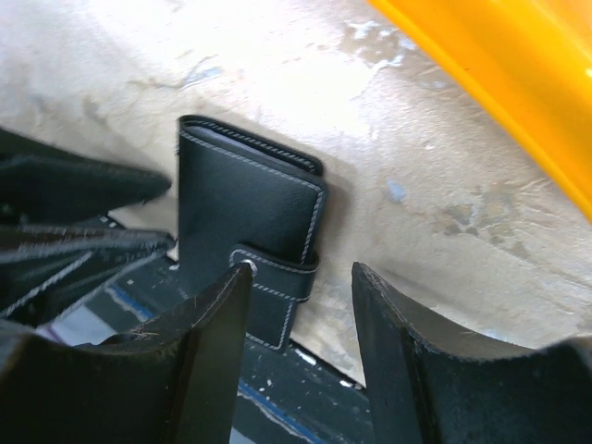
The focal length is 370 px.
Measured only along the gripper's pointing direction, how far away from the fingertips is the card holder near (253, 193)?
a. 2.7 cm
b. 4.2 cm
a

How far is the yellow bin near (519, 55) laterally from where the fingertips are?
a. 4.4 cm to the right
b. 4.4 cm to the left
a

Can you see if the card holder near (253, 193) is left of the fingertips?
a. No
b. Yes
b

